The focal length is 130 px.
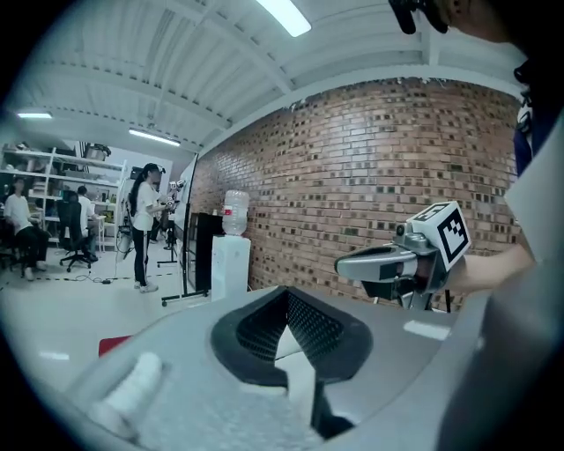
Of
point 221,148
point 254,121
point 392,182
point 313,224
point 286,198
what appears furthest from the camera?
point 221,148

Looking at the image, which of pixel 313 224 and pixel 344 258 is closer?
pixel 344 258

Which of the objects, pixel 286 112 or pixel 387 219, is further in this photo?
pixel 286 112

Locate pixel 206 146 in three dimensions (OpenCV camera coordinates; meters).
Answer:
(-1.864, -1.843, 2.694)

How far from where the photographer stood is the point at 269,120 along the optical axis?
4.760ft

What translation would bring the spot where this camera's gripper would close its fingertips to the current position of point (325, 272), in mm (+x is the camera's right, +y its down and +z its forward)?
(315, 333, 853)

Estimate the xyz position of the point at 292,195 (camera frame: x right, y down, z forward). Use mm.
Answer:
(76, -250, 1185)

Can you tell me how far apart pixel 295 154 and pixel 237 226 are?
89.9 cm

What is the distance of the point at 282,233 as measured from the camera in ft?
4.02

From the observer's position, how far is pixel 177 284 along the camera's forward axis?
4.879 feet

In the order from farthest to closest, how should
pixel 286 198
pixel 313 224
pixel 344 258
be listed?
pixel 286 198 > pixel 313 224 > pixel 344 258

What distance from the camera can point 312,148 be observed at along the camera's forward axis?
1.08 metres

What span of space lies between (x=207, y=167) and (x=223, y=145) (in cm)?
65.5

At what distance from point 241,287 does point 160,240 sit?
4060 mm

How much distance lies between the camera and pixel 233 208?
1.21 m

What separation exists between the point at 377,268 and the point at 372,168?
3.082ft

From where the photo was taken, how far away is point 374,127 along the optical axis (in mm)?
773

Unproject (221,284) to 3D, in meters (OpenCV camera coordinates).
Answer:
(-0.586, 0.589, 1.120)

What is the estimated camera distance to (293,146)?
1204 millimetres

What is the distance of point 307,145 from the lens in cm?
111.1

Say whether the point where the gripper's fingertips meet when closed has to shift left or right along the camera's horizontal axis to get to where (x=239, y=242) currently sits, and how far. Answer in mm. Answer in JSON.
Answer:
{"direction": "left", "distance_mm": 424}

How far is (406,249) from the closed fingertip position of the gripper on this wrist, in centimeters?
16.5

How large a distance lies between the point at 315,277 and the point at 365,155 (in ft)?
3.31

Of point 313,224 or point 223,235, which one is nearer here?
point 313,224

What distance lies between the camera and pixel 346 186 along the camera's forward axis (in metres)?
0.91

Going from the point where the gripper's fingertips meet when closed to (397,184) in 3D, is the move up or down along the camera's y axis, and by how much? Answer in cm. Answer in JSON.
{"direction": "up", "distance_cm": 30.5}

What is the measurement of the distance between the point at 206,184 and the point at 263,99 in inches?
72.62
